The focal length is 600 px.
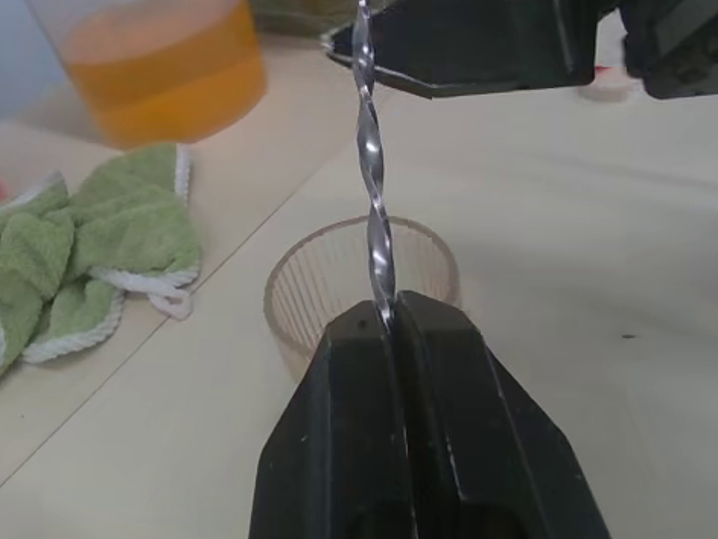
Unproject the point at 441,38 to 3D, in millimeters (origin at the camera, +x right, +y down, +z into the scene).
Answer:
(21, -58, 152)

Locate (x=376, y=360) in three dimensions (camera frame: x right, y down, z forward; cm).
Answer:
(0.2, 1.1, 7.2)

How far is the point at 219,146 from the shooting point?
0.472 meters

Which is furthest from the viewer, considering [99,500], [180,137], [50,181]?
[180,137]

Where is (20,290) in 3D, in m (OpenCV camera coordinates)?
(-0.193, 0.012, 0.333)

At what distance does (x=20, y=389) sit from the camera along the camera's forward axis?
1.080 feet

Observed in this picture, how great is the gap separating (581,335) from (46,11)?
15.75 inches

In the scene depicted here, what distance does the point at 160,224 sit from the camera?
0.365 meters

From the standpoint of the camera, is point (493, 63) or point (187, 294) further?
point (187, 294)

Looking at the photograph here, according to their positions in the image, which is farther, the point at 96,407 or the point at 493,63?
the point at 96,407

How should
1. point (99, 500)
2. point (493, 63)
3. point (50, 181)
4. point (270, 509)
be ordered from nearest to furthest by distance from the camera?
1. point (270, 509)
2. point (493, 63)
3. point (99, 500)
4. point (50, 181)

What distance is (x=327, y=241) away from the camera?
22.8 centimetres

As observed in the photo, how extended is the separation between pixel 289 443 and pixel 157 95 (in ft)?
1.401

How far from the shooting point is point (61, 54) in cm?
43.1

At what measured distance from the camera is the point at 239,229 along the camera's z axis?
15.41 inches

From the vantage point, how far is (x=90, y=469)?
284 millimetres

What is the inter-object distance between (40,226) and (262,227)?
0.430ft

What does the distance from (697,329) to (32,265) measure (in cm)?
33.9

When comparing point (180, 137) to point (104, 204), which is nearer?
point (104, 204)

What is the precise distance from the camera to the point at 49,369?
0.335 m

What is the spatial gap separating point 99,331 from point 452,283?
0.227 metres

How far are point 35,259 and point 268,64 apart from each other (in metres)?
0.310

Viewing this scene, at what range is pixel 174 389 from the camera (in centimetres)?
30.9
